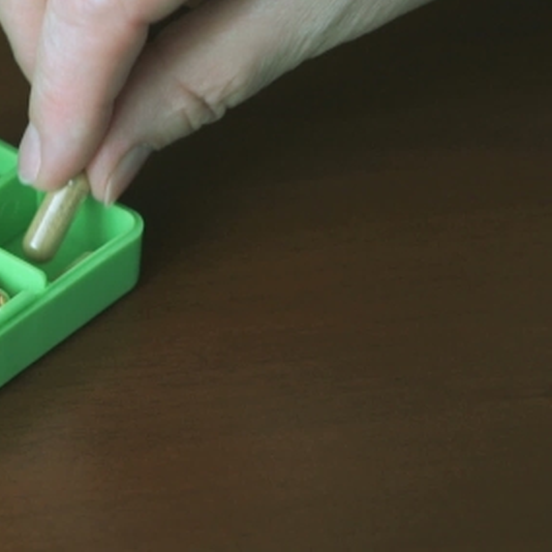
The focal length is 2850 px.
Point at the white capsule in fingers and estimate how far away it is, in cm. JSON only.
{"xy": [55, 219], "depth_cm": 53.3}
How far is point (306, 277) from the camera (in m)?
0.534
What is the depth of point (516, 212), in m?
0.551
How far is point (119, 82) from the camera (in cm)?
51.7
